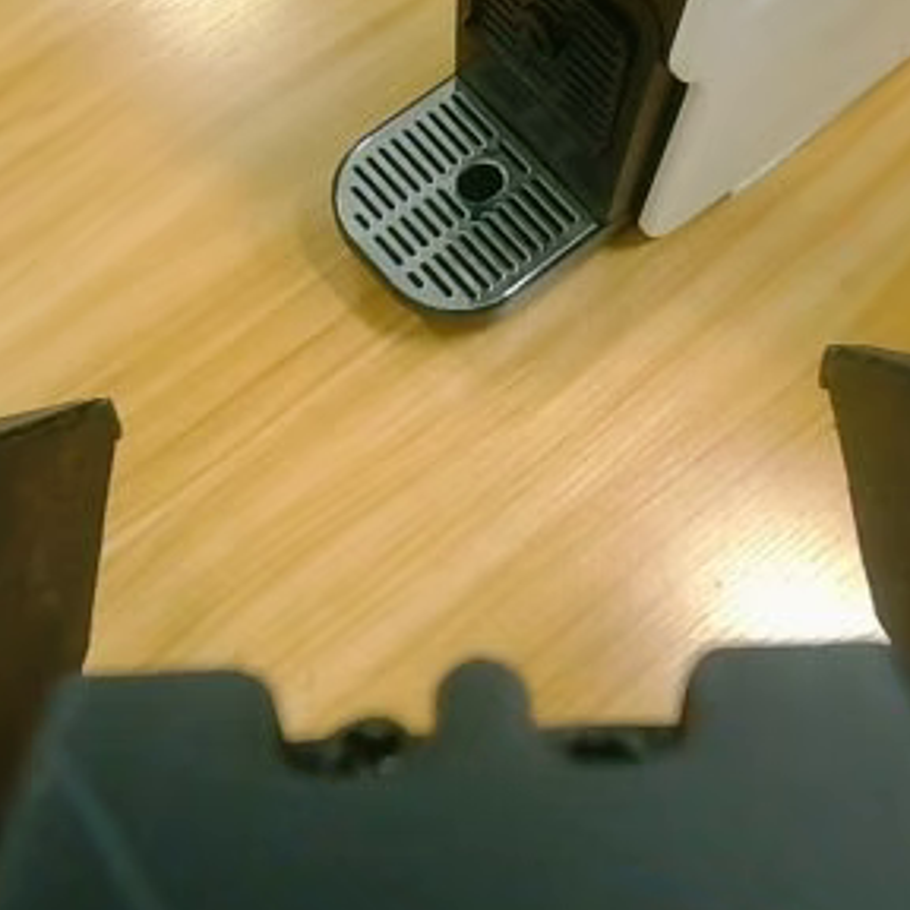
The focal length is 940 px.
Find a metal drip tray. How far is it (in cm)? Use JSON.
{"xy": [447, 203], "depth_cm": 34.4}
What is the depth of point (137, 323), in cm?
35.4
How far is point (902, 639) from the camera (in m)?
0.10
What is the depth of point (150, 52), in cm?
38.8
